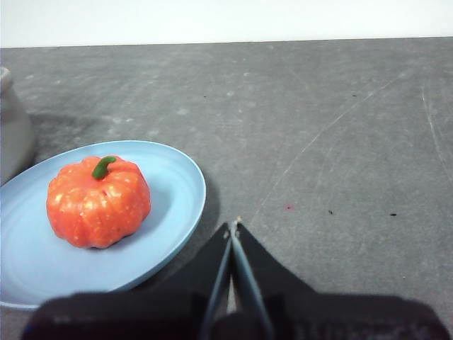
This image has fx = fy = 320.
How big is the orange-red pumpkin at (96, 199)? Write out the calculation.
Real size ≈ 7.5 cm
Opposite edges: (82, 160), (113, 242)
Size in the image = √((113 - 82)² + (242 - 160)²) = 88 px
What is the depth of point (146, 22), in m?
0.73
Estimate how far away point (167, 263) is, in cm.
25.4
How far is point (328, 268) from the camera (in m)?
0.24
